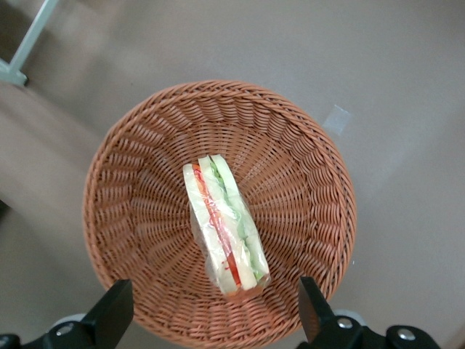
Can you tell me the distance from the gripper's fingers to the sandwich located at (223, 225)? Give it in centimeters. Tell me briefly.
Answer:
The fingertips are 9.5cm from the sandwich located at (223, 225).
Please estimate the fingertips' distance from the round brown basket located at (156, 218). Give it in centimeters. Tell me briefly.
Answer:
About 20.2cm straight-line.
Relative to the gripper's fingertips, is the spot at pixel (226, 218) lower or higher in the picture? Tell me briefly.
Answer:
The spot at pixel (226, 218) is higher in the picture.
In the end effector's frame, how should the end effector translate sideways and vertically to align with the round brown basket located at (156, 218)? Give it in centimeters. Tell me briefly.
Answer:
It's 8.3cm left and 2.7cm down.
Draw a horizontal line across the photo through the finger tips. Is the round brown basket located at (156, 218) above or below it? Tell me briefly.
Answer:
The round brown basket located at (156, 218) appears above the finger tips in the photo.
